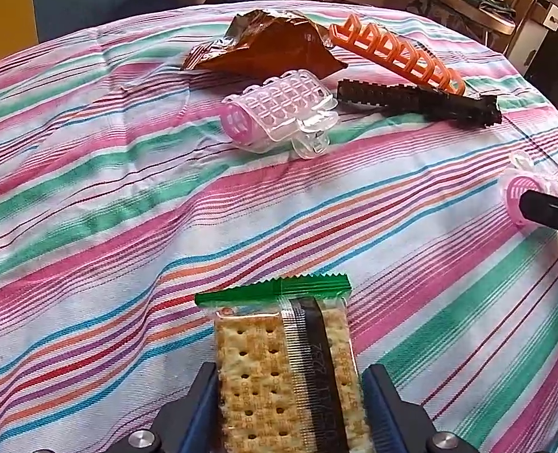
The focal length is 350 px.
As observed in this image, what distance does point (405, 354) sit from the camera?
0.432 ft

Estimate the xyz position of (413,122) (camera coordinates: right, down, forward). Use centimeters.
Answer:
(10.3, -8.4, 25.5)

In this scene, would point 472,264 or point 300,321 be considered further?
point 472,264

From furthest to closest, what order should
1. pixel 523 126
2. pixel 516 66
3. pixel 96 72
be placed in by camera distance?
pixel 516 66
pixel 523 126
pixel 96 72

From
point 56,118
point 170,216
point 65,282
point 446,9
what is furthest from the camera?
point 446,9

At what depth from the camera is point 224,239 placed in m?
0.160

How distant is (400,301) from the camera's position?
0.149 meters

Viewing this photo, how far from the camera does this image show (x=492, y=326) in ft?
0.476

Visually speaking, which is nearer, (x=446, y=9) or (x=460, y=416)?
(x=460, y=416)

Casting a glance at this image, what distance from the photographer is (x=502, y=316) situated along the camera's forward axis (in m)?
0.150

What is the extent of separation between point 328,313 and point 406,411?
0.150 feet

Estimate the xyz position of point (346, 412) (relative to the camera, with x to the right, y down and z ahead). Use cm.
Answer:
(2.1, 5.7, 9.6)

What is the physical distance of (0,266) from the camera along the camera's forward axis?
13.5cm

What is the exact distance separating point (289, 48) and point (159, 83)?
9.9 cm

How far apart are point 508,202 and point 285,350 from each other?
189 mm

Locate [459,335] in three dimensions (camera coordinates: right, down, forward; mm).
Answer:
(82, 47, 140)

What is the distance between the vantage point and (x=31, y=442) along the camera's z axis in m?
0.089

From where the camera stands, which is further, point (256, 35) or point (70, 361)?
point (256, 35)

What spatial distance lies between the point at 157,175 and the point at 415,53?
0.235 m

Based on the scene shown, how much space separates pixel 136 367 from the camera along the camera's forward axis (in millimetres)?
116

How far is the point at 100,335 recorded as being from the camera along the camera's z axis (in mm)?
123

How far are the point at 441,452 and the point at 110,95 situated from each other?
0.925 ft

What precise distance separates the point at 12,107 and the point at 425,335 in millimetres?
335
